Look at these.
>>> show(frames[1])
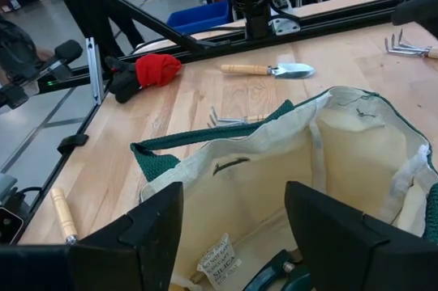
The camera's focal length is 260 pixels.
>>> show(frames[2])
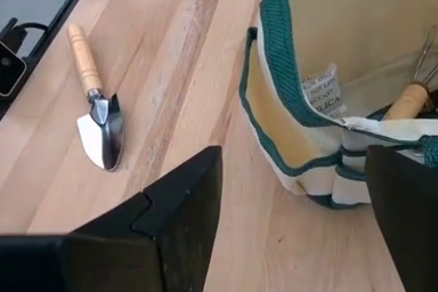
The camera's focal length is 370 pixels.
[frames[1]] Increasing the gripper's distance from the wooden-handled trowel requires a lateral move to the left.
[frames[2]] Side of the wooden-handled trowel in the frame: left.
